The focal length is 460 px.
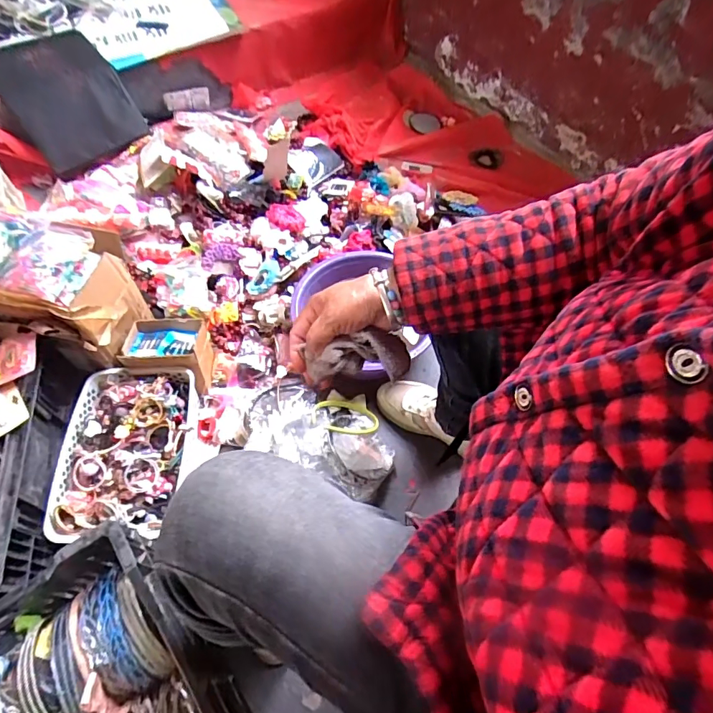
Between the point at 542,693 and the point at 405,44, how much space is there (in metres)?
1.75

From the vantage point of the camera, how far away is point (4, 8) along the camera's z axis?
139.7 cm

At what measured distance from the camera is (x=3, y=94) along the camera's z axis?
4.084ft

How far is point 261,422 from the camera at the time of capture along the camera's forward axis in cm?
83.9

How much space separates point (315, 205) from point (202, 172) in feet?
0.97

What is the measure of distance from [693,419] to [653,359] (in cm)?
3.1

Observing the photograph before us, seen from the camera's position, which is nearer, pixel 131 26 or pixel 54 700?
pixel 54 700

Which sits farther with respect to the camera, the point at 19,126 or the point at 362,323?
the point at 19,126

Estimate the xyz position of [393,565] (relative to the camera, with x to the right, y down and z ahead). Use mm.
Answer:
(27, 153, 334)

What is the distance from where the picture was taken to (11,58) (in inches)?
44.70

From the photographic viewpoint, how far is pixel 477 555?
0.23 m

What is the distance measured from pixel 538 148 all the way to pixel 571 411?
129.2 centimetres

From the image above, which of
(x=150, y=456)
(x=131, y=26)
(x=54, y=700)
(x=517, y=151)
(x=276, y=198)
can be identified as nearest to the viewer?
(x=54, y=700)

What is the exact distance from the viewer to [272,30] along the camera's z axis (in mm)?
1405

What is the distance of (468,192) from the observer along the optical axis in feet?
4.01

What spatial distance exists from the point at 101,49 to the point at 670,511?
183.5 cm

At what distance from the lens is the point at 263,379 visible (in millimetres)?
916

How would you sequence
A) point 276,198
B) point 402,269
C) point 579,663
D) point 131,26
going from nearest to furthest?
point 579,663
point 402,269
point 276,198
point 131,26

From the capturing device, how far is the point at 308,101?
4.579 feet

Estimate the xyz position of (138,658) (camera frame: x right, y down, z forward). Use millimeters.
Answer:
(-251, 347, 524)

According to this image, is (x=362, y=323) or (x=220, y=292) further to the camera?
(x=220, y=292)

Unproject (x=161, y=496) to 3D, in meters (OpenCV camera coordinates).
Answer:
(-0.306, 0.219, 0.716)

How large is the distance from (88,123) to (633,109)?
1.42 metres
